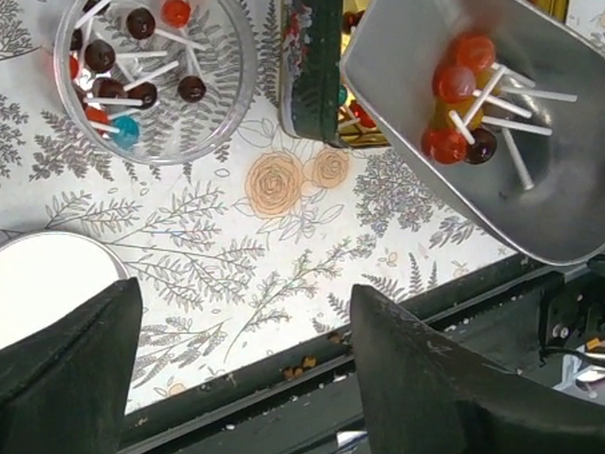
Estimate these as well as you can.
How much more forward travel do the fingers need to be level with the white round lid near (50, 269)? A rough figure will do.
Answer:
0.09 m.
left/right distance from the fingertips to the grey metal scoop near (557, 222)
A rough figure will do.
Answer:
Right: 0.13 m.
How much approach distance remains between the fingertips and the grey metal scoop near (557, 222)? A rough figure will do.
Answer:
0.07 m.
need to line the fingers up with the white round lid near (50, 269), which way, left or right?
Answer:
Left.
